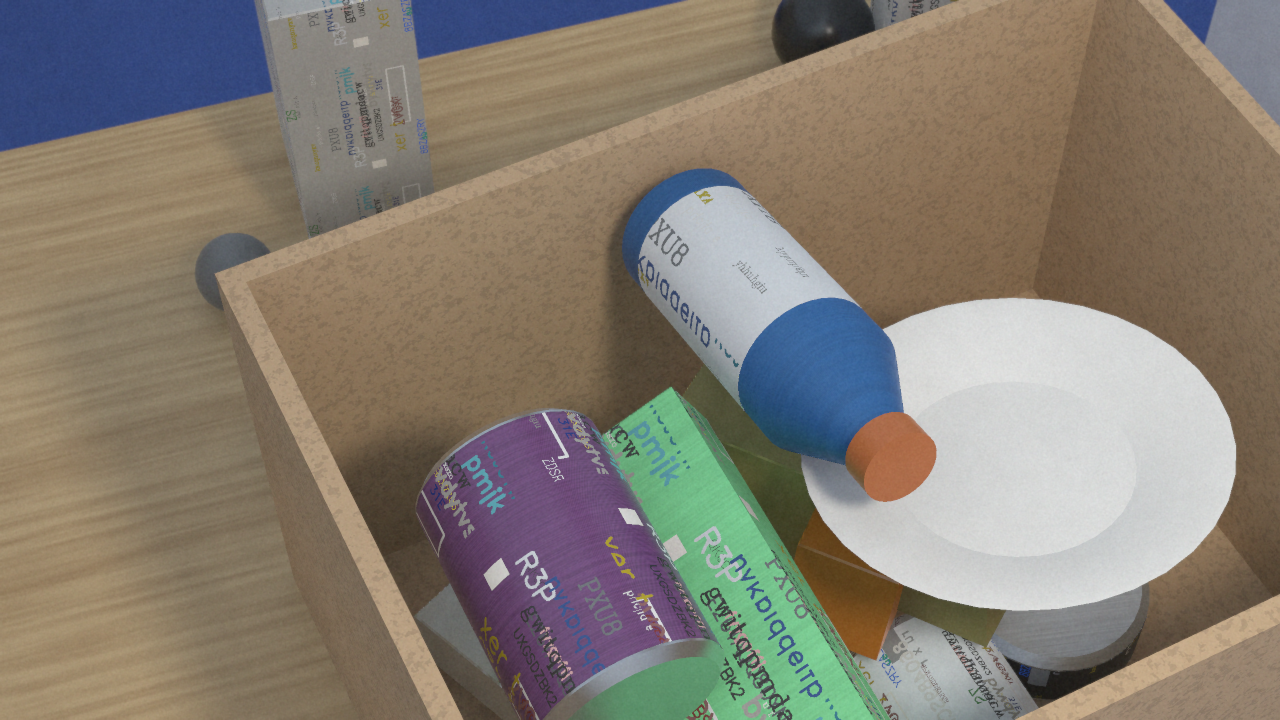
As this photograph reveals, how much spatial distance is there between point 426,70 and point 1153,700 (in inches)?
23.93

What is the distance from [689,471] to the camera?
0.808 m

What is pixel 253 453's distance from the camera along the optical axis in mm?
1019

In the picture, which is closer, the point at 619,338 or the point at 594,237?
the point at 594,237

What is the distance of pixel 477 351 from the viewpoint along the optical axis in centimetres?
89.8

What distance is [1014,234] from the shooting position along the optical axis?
1026mm

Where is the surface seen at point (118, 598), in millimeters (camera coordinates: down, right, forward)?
(108, -236, 972)

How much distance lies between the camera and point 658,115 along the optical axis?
849 millimetres

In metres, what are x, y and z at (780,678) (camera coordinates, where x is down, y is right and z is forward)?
(0.114, 0.050, 0.766)

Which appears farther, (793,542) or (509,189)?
(793,542)

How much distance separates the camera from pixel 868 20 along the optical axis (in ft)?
3.716

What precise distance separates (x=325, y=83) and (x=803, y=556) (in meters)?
0.328

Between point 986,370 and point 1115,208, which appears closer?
point 986,370

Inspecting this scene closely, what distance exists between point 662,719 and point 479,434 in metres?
0.120

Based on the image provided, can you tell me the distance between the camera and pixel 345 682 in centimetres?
93.0

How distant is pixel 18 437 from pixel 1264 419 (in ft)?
1.886

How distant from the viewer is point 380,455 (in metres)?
0.921
